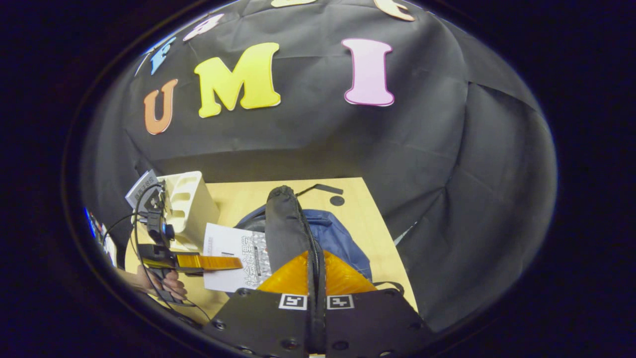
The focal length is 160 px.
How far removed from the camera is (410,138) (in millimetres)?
508

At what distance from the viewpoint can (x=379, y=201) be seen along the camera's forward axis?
740 millimetres

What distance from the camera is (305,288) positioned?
3.29 inches

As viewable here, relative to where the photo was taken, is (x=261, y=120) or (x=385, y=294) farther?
(x=261, y=120)

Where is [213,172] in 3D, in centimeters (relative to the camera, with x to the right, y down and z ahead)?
(-48.2, -11.9, 66.4)

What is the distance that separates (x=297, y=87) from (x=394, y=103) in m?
0.326

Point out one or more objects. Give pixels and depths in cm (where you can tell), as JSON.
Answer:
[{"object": "patterned book", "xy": [234, 253]}, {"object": "cream bookshelf", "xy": [189, 209], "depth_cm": 35.9}, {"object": "wooden table", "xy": [357, 209], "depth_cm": 58.2}]

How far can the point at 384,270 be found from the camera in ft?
1.236

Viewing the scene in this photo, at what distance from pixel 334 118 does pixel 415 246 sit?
2.771 feet

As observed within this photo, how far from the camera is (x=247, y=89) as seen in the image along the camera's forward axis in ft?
1.385

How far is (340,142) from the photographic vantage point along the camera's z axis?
0.567 meters

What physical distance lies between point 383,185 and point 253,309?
710 millimetres

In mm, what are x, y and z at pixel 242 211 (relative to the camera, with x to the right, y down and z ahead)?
(-281, 75, 587)

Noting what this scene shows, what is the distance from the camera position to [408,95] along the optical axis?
1.286 ft

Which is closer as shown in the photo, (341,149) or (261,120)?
(261,120)

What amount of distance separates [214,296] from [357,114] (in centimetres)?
78.4

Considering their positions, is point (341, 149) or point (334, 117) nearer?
point (334, 117)

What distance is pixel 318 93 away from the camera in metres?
0.435
